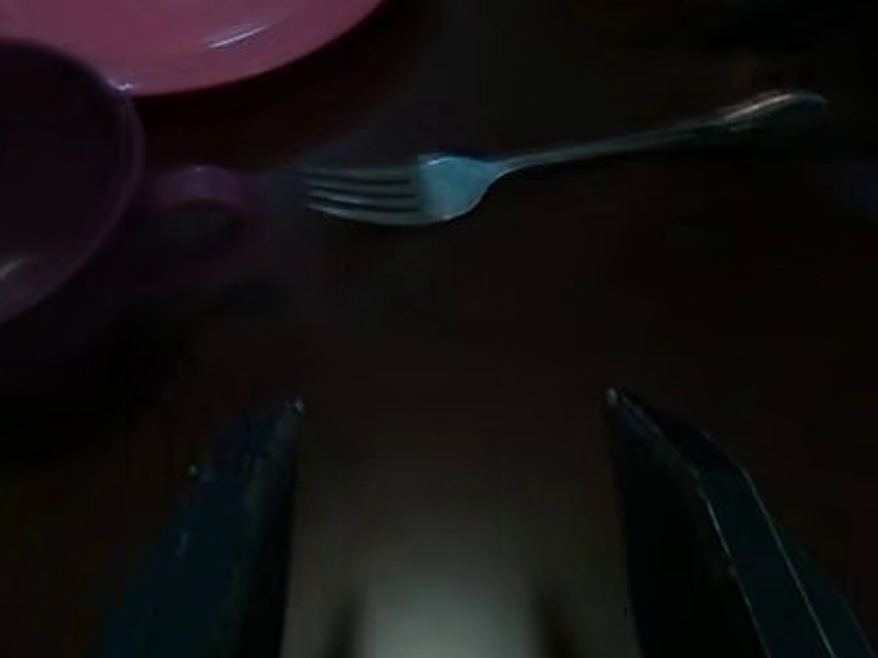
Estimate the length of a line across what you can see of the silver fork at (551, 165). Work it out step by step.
True size ~ 17.1 cm
Opposite edges: (310, 205), (818, 122)
Size in pixels = sqrt((818 - 310)**2 + (205 - 122)**2) = 515 px
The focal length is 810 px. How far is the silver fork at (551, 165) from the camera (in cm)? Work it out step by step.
Distance from the camera = focal length * true size / size in pixels = 810 * 17.1 / 515 = 26.9 cm
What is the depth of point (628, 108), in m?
0.28
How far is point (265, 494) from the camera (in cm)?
8.3
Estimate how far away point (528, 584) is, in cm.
20.0
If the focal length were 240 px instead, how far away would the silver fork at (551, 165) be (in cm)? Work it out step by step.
Distance from the camera = focal length * true size / size in pixels = 240 * 17.1 / 515 = 8.0 cm
